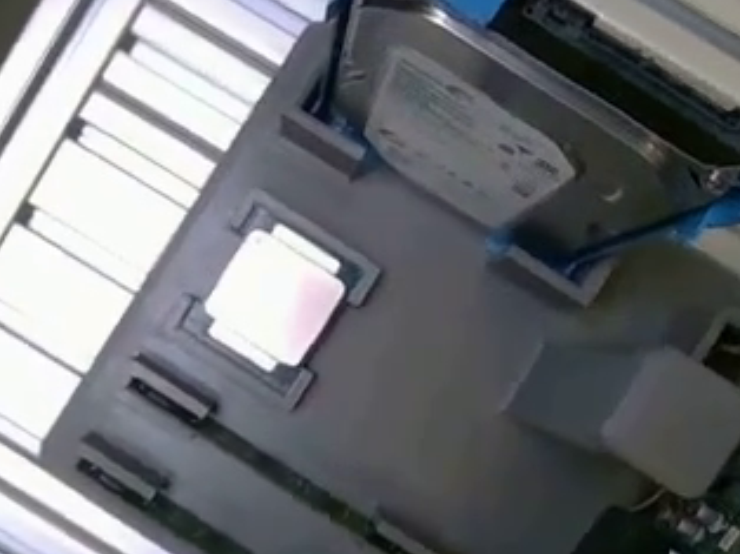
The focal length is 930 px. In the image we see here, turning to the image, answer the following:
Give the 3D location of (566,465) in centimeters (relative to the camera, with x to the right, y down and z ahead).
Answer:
(7.5, 7.3, 36.4)

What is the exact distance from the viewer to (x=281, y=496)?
0.354 m

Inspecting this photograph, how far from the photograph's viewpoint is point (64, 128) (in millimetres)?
364

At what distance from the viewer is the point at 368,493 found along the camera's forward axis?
14.06 inches

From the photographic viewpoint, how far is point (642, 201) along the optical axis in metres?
0.251

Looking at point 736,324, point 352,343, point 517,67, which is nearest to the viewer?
point 517,67

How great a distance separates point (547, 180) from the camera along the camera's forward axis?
27.4cm

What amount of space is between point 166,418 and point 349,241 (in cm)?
9.8

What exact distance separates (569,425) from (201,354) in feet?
0.479

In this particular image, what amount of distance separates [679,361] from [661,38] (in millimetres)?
196

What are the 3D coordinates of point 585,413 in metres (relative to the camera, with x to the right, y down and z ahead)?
(0.057, 0.037, 0.257)

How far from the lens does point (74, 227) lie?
36.1 cm

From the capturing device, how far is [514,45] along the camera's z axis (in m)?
0.220

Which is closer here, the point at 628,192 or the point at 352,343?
the point at 628,192

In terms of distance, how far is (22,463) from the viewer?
1.156ft

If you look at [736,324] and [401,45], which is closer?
[401,45]

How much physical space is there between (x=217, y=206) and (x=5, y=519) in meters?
0.151

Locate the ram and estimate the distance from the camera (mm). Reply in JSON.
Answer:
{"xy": [208, 529], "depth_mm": 350}

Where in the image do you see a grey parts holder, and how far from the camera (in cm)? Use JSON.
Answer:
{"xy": [444, 368], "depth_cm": 36.2}
